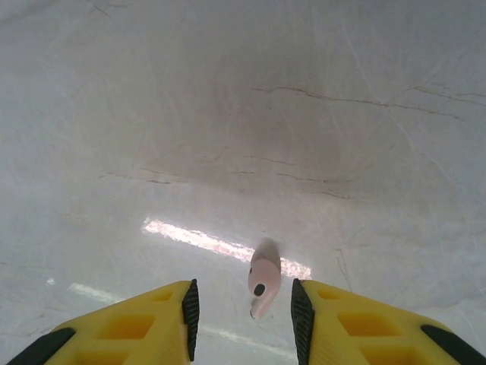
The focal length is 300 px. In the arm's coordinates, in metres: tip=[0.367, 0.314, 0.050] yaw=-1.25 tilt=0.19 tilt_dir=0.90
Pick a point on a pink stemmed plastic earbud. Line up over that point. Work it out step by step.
Pink stemmed plastic earbud: at (263, 277)
Going straight down, the gripper lands at: (252, 239)
Gap right in the picture ≈ 0.006 m
Gap up in the picture ≈ -0.008 m
Picture right, in the arm's axes = (cos(yaw), sin(yaw)) = (cos(-1.25), sin(-1.25)) = (0.315, -0.949)
Picture up, in the arm's axes = (-sin(yaw), cos(yaw)) = (0.949, 0.315)
Move = gap right * picture right + gap up * picture up = 0.006 * (0.315, -0.949) + (-0.008) * (0.949, 0.315) = (-0.006, -0.008) m
New position = tip + move = (0.367, 0.314) + (-0.006, -0.008) = (0.361, 0.306) m
Distance to move = sqrt((-0.006)^2 + (-0.008)^2) = 0.010 m
Already lined up (within 0.02 m)? 0.010 < 0.02, so yes
